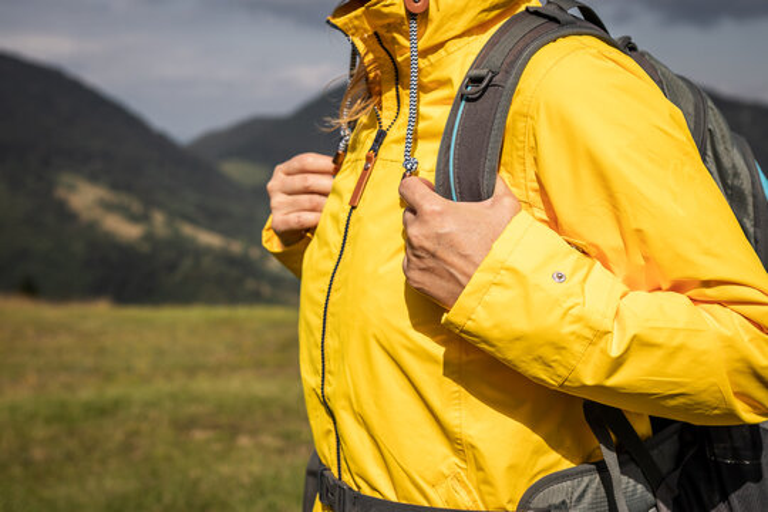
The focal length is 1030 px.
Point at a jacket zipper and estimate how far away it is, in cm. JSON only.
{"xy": [346, 235], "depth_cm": 106.1}
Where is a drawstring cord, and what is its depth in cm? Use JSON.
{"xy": [411, 97], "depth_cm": 99.9}
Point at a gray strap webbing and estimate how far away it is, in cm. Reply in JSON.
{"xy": [495, 100], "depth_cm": 91.9}
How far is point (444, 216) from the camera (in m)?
0.918
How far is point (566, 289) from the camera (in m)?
0.888
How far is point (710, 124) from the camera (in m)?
1.002
